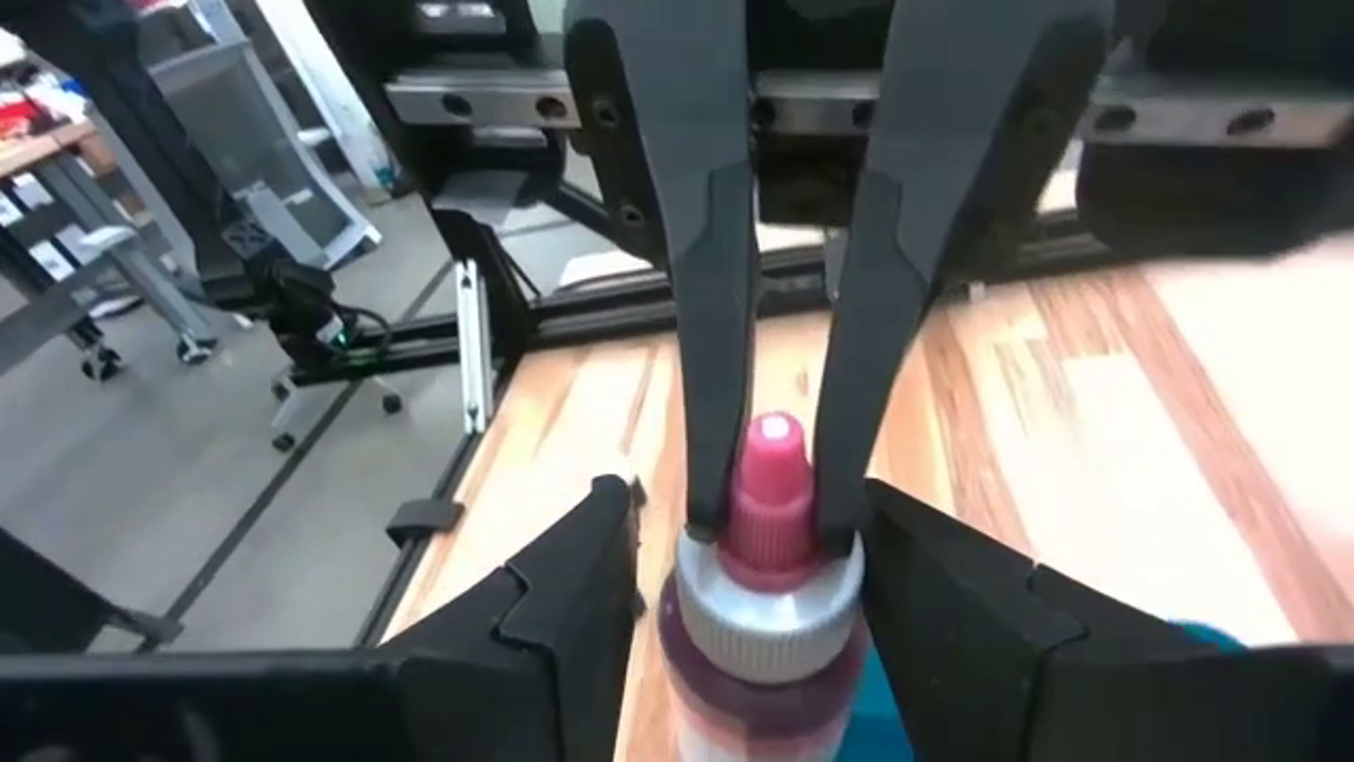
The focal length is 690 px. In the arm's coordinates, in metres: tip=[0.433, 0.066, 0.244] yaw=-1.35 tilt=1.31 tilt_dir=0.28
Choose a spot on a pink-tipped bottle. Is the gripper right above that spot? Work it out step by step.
Pink-tipped bottle: pixel (758, 604)
Spot straight below the gripper: (746, 500)
Gap right in the image ≈ 0.001 m
Gap up in the image ≈ -0.023 m
Image right, in the arm's axes = (cos(yaw), sin(yaw)) = (cos(-1.35), sin(-1.35)) = (0.219, -0.976)
Image up, in the arm's axes = (-sin(yaw), cos(yaw)) = (0.976, 0.219)
Move = gap right × image right + gap up × image up = 0.001 × (0.219, -0.976) + (-0.023) × (0.976, 0.219) = (-0.022, -0.006) m
Target = tip + move = (0.433, 0.066) + (-0.022, -0.006) = (0.411, 0.060) m
Length of the move = √((-0.022)² + (-0.006)²) = 0.023 m
Lined up (within 0.02 m)? 0.023 ≥ 0.02, so no
